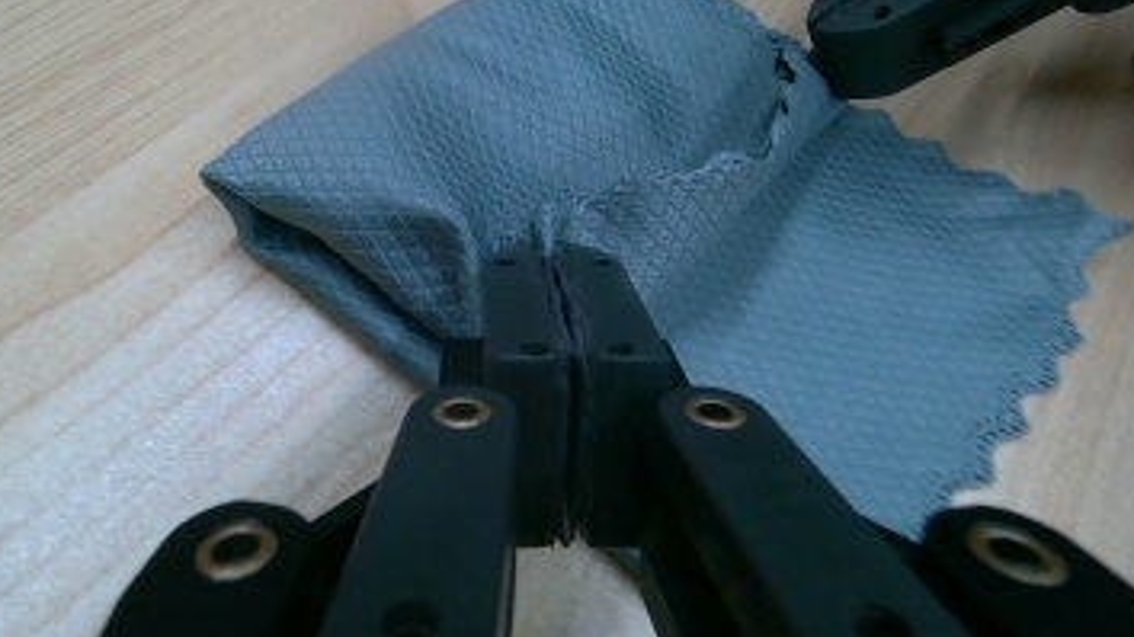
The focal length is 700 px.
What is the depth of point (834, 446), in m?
0.106
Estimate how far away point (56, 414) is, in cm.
11.0
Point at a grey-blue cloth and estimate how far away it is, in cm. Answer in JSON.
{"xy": [587, 110], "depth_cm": 13.5}
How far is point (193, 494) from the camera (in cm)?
10.6
